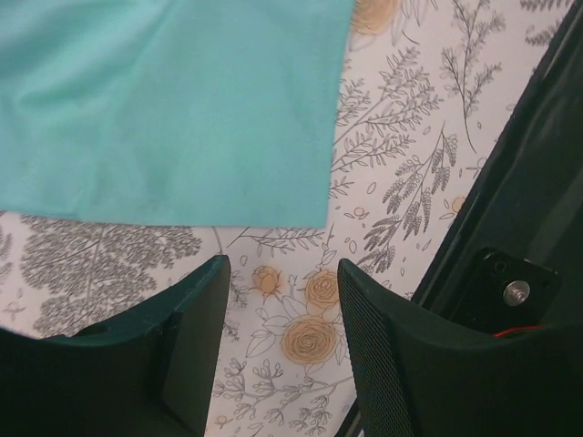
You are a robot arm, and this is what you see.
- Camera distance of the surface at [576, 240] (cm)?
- Somewhere near 24.6 cm.
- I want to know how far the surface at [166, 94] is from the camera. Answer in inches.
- Somewhere near 7.6 in.
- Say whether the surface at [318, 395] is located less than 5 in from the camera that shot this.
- No.
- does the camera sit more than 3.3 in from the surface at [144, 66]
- Yes.
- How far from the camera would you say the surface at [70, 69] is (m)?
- The surface at [70, 69] sits about 0.185 m away.
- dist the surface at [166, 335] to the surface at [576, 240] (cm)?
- Approximately 28.6 cm.
